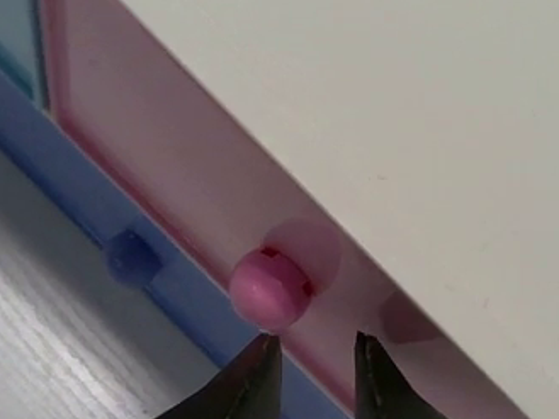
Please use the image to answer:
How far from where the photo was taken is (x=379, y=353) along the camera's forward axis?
12.8 cm

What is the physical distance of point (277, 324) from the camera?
14.2 cm

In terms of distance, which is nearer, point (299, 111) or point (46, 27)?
point (299, 111)

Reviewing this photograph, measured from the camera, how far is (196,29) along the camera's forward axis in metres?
0.123

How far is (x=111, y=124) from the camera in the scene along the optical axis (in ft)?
0.549

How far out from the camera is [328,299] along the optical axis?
143 mm

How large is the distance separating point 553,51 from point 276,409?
0.104 m

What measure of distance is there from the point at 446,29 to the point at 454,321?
0.062 m

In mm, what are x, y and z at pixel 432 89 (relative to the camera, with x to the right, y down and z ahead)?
(31, -24, 134)

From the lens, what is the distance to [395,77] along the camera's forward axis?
132 millimetres

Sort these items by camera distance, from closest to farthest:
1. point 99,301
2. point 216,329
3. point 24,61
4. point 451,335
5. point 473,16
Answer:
point 451,335 < point 473,16 < point 24,61 < point 216,329 < point 99,301

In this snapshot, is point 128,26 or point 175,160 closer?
point 128,26

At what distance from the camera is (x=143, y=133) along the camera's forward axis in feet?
0.513

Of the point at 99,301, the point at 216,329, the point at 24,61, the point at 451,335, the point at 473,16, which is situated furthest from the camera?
the point at 99,301

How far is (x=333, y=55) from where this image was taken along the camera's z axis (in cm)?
13.0

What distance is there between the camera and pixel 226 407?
0.099 meters

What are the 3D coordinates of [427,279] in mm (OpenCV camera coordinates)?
(27, 13, 118)

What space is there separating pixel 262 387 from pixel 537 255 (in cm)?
6.0

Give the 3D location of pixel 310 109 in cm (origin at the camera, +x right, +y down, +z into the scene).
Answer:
(0.6, -1.8, 12.4)

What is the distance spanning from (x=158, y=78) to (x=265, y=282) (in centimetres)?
4.5

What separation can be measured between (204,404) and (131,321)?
0.536ft

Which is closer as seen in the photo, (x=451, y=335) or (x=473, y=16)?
(x=451, y=335)

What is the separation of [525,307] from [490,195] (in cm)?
2.3
